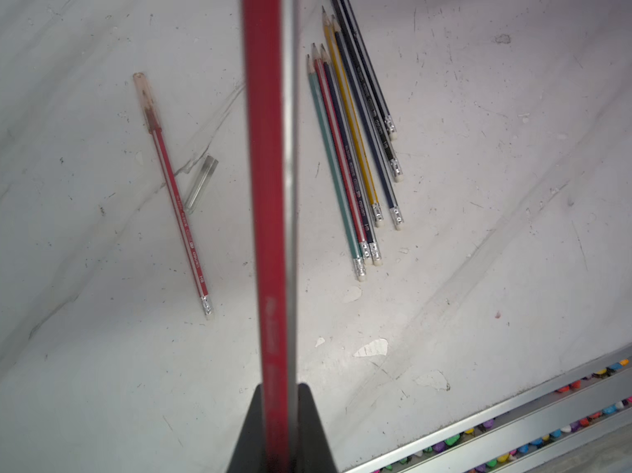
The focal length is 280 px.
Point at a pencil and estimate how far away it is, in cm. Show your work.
Location: (141, 83)
Endpoints: (138, 72), (209, 318)
Apparent span = √((209 - 138)² + (318 - 72)²) = 256 px
True span ≈ 20.4 cm
Distance from the camera = focal length × true span / apparent span = 280 × 20.4 / 256 = 22.3 cm
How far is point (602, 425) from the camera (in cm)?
24.6
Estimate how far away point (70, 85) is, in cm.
23.5
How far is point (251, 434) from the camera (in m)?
0.071
